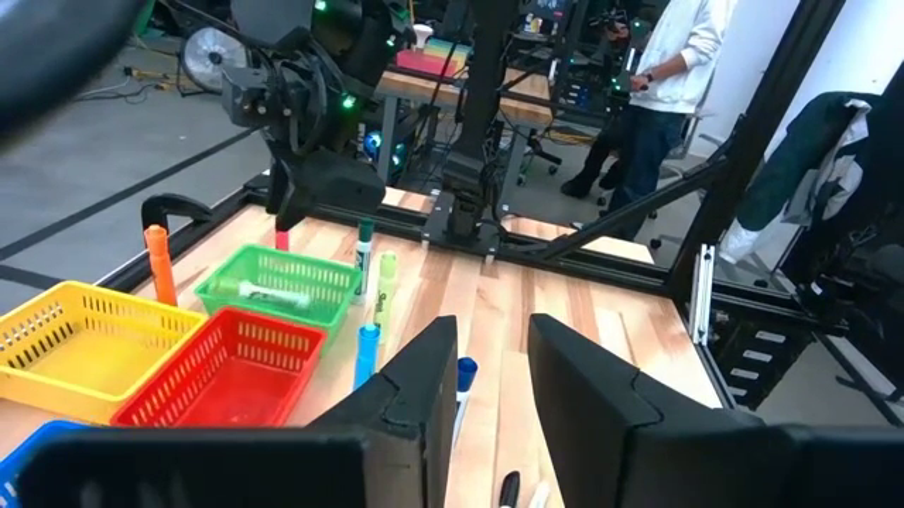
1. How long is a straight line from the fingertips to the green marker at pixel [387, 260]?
15.1 in.
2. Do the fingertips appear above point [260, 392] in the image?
Yes.
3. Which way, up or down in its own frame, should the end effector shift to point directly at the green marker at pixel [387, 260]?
Down.
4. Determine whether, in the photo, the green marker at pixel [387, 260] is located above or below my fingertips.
Above.
